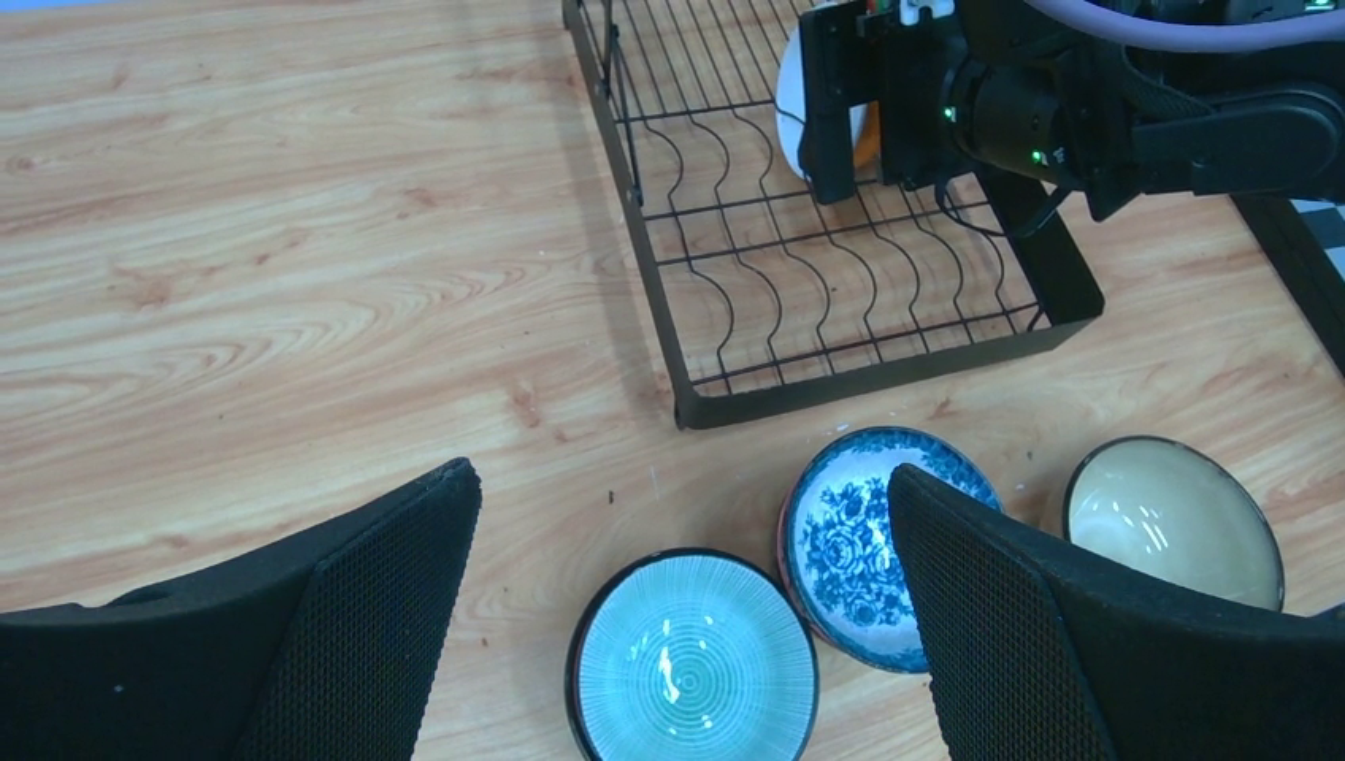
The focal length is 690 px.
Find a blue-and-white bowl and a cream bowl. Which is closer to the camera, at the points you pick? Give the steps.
Blue-and-white bowl: at (843, 574), depth ≈ 37.2 cm
Cream bowl: at (1164, 516), depth ≈ 42.2 cm
Comparison: 37.2 < 42.2
Answer: blue-and-white bowl
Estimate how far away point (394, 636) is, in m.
0.108
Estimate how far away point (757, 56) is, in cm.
57.5
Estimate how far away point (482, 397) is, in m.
0.442
